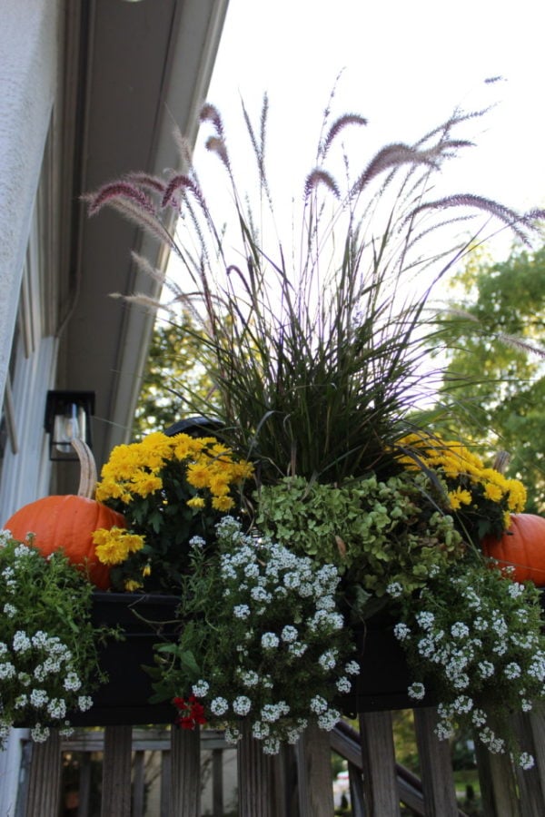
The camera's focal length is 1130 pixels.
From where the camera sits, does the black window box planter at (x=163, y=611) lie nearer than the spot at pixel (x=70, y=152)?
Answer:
Yep
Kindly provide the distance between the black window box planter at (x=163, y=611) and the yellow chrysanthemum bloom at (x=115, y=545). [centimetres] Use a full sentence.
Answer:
The segment joining the black window box planter at (x=163, y=611) and the yellow chrysanthemum bloom at (x=115, y=545) has a length of 12.8 centimetres.
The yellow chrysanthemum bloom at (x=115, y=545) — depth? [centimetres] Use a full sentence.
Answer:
The distance between the lens and the yellow chrysanthemum bloom at (x=115, y=545) is 175.2 centimetres.
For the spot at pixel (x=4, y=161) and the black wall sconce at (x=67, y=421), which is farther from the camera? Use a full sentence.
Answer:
From the camera's viewpoint, the farther of the spot at pixel (x=4, y=161) and the black wall sconce at (x=67, y=421) is the black wall sconce at (x=67, y=421).
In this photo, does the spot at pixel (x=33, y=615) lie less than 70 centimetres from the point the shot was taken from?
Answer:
Nope
